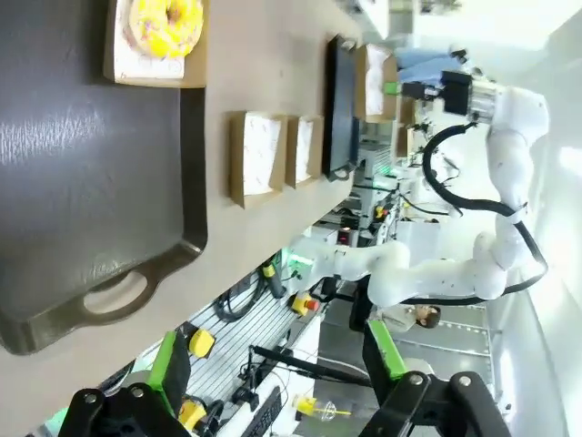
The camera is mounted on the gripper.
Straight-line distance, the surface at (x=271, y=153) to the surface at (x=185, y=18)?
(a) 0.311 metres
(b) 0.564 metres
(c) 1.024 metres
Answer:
a
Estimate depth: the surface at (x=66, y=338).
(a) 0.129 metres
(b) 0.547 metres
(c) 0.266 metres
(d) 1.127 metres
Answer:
c
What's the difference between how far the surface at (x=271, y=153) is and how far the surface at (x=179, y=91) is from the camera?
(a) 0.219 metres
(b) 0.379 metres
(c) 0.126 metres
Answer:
a
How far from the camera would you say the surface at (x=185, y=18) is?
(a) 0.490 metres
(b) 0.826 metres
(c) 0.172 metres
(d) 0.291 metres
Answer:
d
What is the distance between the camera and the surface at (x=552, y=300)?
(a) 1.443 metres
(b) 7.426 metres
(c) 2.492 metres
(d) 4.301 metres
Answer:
c
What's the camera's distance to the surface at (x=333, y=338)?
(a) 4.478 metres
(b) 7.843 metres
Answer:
a
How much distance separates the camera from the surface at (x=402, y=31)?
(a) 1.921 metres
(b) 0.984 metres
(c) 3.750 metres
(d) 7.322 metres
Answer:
c
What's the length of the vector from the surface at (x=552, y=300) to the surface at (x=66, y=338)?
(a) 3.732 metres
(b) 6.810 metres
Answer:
a
